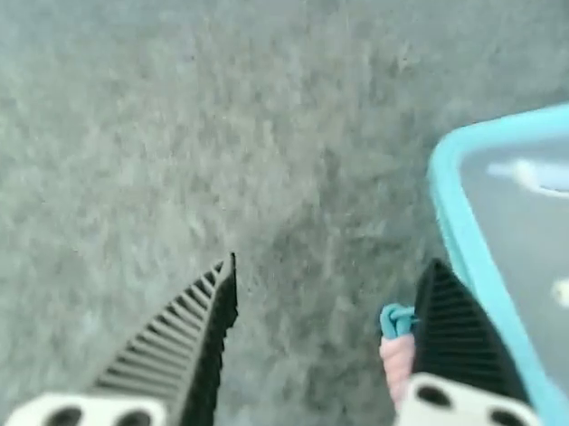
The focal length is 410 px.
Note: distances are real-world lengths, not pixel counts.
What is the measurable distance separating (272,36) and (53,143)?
0.455 feet

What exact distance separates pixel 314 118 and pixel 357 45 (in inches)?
2.14

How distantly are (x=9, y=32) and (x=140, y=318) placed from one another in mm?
215

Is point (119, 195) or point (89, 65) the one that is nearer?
point (119, 195)

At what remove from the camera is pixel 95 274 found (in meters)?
0.196

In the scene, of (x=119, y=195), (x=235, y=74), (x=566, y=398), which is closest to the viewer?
(x=566, y=398)

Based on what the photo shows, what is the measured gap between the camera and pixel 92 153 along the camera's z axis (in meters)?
0.222

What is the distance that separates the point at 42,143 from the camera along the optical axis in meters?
0.227

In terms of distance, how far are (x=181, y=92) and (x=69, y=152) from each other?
2.73 inches

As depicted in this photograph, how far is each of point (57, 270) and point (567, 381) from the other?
22.9 cm

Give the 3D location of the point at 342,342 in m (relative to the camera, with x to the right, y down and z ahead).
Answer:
(0.025, 0.055, 0.175)

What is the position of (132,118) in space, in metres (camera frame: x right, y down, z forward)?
(-0.085, -0.053, 0.229)

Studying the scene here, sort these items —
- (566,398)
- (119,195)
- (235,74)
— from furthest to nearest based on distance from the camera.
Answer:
(235,74), (119,195), (566,398)

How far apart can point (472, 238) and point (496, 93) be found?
4.09 inches

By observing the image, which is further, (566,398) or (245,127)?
(245,127)

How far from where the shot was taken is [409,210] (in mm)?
195

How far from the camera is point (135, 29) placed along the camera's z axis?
25.4cm

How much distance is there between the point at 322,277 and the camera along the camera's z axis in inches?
7.33

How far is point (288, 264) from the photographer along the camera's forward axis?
0.190 metres

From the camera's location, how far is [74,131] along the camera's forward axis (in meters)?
0.229

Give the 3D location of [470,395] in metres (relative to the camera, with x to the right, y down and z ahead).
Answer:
(0.034, 0.034, 0.075)

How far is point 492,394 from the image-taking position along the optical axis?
7.6 cm

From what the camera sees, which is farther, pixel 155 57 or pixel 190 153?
pixel 155 57
